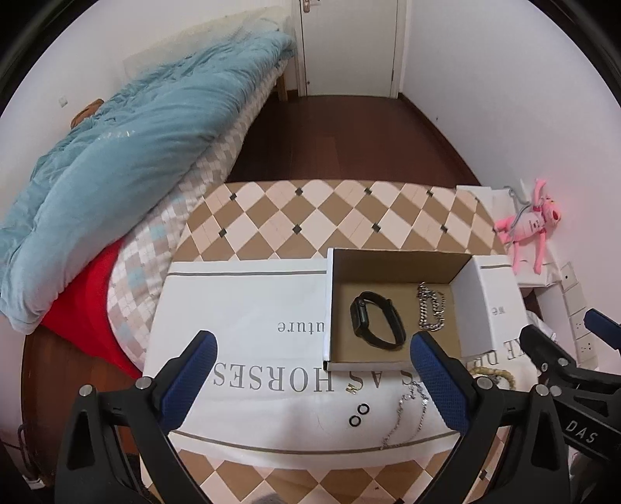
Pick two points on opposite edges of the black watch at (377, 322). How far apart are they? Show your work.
Physical span ≈ 5.7 cm
Opposite edges: (368, 343), (388, 298)
Span in the image = √((388 − 368)² + (343 − 298)²) = 49 px
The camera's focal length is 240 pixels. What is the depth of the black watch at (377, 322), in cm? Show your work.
Depth = focal length × physical span / span in the image = 240 × 5.7 / 49 = 27.9 cm
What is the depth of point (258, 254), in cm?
33.8
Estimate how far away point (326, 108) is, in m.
1.604
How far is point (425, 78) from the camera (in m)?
1.218
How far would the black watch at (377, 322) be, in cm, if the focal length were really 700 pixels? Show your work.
Depth = focal length × physical span / span in the image = 700 × 5.7 / 49 = 81.4 cm
